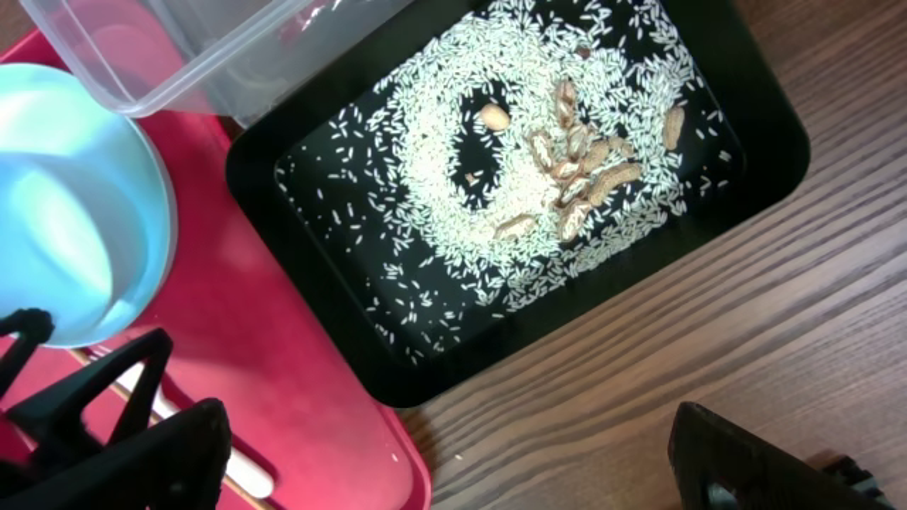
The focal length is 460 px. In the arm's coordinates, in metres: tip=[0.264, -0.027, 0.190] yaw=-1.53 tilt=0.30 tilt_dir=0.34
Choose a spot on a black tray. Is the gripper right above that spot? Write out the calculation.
Black tray: pixel (760, 118)
Going straight down, the gripper lands at: (479, 263)
Gap right in the image: about 0.149 m
Gap up in the image: about 0.084 m
Image right, in the arm's axes = (cos(yaw), sin(yaw)) = (cos(-1.53), sin(-1.53)) = (0.041, -0.999)
Image up, in the arm's axes = (-sin(yaw), cos(yaw)) = (0.999, 0.041)
Move = gap right * image right + gap up * image up = 0.149 * (0.041, -0.999) + 0.084 * (0.999, 0.041) = (0.090, -0.145) m
Goal = tip + move = (0.264, -0.027) + (0.090, -0.145) = (0.354, -0.172) m
Length of the move = sqrt(0.090^2 + (-0.145)^2) = 0.171 m
Lined up (within 0.02 m)? 0.171 >= 0.02, so no
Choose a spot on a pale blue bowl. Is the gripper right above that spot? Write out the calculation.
Pale blue bowl: pixel (87, 190)
Going straight down, the gripper lands at: (479, 263)
Gap right in the image: about -0.233 m
Gap up in the image: about 0.047 m
Image right, in the arm's axes = (cos(yaw), sin(yaw)) = (cos(-1.53), sin(-1.53)) = (0.041, -0.999)
Image up, in the arm's axes = (-sin(yaw), cos(yaw)) = (0.999, 0.041)
Move = gap right * image right + gap up * image up = -0.233 * (0.041, -0.999) + 0.047 * (0.999, 0.041) = (0.037, 0.235) m
Goal = tip + move = (0.264, -0.027) + (0.037, 0.235) = (0.301, 0.208) m
Length of the move = sqrt(0.037^2 + 0.235^2) = 0.238 m
Lined up (within 0.02 m)? 0.238 >= 0.02, so no
